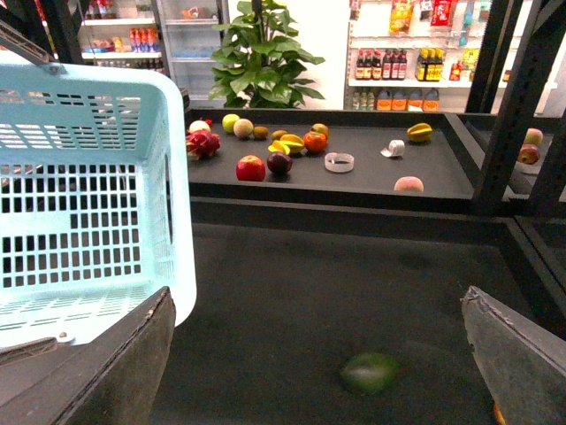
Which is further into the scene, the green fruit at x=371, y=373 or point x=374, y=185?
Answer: The more distant is point x=374, y=185.
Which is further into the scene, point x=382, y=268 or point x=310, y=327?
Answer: The more distant is point x=382, y=268.
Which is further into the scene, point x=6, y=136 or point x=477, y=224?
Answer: The more distant is point x=477, y=224.
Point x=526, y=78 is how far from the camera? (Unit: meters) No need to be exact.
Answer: Roughly 0.66 m.
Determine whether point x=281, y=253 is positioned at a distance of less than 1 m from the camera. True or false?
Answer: true
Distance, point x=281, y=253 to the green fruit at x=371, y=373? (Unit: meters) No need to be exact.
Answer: It's about 0.36 m.
